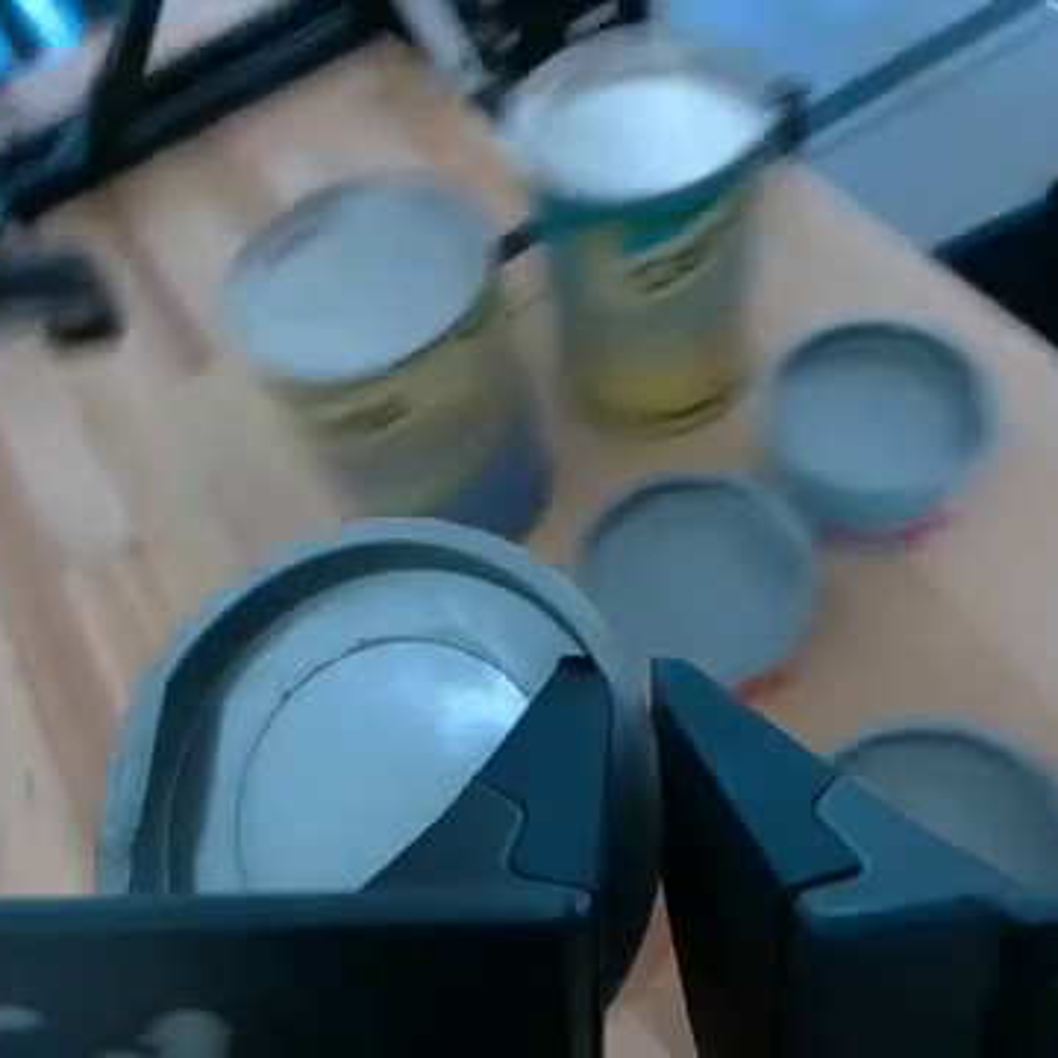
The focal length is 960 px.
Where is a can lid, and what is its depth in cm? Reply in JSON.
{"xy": [636, 116], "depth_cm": 25.0}
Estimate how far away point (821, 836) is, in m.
0.07
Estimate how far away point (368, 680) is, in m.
0.12
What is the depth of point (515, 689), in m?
0.11
